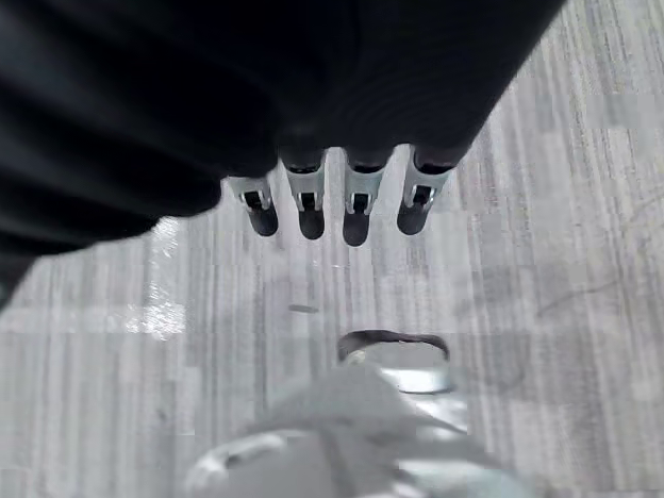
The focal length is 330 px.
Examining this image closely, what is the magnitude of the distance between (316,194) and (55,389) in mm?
787

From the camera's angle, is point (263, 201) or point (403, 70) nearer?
point (403, 70)

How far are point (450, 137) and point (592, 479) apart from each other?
0.702 meters

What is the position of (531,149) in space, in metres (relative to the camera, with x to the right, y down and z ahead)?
(0.355, -0.176, 0.629)

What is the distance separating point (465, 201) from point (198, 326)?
550 millimetres

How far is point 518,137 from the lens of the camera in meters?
0.635

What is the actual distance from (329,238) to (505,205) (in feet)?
1.037

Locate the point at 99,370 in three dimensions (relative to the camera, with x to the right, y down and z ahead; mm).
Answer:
(-458, 240, 632)

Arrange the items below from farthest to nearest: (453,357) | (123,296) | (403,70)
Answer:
(123,296) → (453,357) → (403,70)

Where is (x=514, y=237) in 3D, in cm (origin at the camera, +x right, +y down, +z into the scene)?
(31.5, -1.8, 60.1)

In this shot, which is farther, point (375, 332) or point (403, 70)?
point (375, 332)

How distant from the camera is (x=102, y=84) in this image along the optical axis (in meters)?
0.066

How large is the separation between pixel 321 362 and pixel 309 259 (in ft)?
0.620

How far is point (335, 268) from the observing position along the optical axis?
628 millimetres

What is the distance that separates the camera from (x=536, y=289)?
582 mm

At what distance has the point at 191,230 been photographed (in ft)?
2.200

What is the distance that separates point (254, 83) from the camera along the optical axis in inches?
2.33

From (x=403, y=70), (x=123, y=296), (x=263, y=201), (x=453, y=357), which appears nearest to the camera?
(x=403, y=70)

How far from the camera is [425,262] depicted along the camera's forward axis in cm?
60.9

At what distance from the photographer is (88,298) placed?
66.0cm

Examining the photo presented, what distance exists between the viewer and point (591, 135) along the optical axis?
0.623 m

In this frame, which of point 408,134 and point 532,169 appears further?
point 532,169

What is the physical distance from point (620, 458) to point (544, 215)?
1.334 ft
